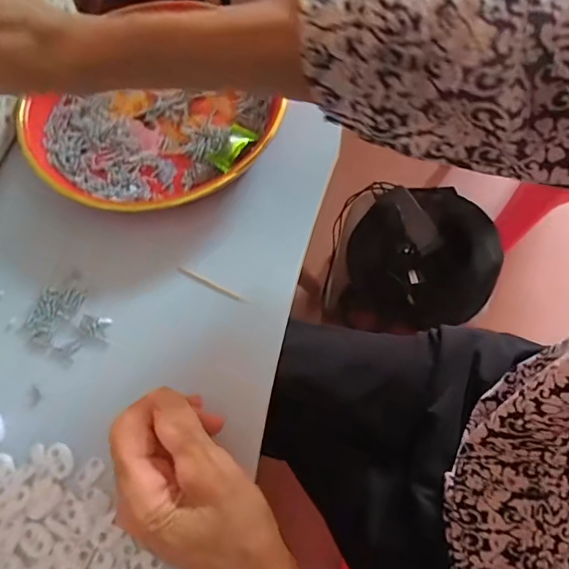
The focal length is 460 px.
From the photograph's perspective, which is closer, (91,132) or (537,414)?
(537,414)

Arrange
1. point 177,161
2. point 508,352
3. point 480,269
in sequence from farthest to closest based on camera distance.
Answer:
point 480,269
point 508,352
point 177,161

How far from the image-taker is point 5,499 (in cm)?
27.8

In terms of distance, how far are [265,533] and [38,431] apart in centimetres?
17.1

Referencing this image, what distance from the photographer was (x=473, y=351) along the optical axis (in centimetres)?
43.7

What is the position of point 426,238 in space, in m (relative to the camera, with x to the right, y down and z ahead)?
(0.230, -0.074, 0.745)

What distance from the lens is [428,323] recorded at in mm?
746

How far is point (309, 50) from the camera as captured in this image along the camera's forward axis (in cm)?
24.2

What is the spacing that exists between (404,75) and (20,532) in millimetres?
339

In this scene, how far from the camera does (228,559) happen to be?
0.708 feet

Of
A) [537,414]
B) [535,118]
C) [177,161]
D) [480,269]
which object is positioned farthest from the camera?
[480,269]

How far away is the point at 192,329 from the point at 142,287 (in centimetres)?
4.9

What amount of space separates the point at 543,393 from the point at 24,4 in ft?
1.152

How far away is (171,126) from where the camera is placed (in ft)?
1.309

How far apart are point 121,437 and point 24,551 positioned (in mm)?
110

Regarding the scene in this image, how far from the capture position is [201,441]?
0.233 m

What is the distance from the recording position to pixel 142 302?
338 millimetres

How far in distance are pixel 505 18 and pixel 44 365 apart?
34.5 centimetres

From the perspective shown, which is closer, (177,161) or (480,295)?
(177,161)

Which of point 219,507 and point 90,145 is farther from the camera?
point 90,145

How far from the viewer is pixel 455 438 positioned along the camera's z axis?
41.0 cm

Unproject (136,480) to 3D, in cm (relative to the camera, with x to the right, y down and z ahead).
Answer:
(-7.2, 9.5, 22.4)

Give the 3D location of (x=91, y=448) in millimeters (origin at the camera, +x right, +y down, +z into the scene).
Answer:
(-124, 105, 294)
